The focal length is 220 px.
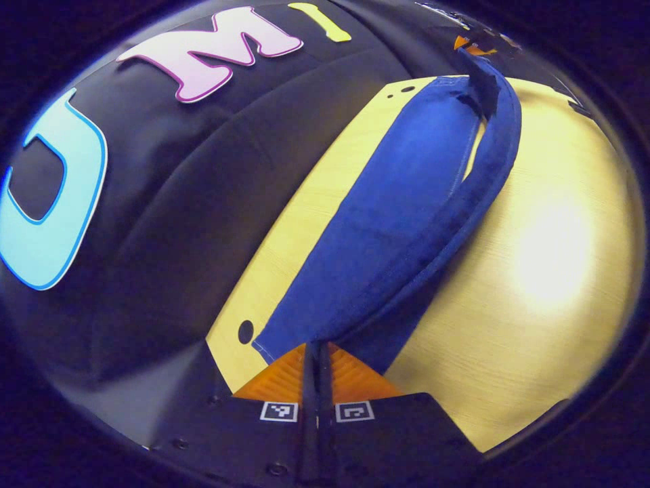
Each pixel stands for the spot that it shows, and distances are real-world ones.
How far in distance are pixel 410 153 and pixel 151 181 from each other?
1.380 feet

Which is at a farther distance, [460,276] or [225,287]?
[225,287]

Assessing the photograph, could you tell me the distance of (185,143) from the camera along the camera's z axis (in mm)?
250

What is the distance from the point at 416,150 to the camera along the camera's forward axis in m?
0.323

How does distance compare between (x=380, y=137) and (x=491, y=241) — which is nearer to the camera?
(x=491, y=241)

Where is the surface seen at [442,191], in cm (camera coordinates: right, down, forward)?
(16.0, -8.1, 25.6)

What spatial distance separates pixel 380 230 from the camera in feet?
0.946

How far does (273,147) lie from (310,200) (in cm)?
14.9

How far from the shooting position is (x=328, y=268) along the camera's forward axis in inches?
12.19

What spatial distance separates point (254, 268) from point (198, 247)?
132 mm

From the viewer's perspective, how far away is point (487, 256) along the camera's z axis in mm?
180

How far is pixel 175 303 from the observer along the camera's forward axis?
32.6cm

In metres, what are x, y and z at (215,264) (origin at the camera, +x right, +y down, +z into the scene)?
(-0.214, 0.045, 0.383)

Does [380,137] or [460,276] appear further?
[380,137]

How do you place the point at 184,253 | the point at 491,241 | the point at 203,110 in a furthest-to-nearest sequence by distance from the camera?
the point at 184,253, the point at 203,110, the point at 491,241

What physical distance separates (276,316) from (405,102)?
67.2 centimetres

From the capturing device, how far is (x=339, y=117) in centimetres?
49.4

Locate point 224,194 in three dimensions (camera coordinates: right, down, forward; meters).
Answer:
(-0.177, -0.100, 0.345)

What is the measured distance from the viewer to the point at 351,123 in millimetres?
533

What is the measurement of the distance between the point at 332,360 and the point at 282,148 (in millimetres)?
432

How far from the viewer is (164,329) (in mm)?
311

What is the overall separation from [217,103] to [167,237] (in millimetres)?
268

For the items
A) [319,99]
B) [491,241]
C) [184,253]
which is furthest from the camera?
[319,99]
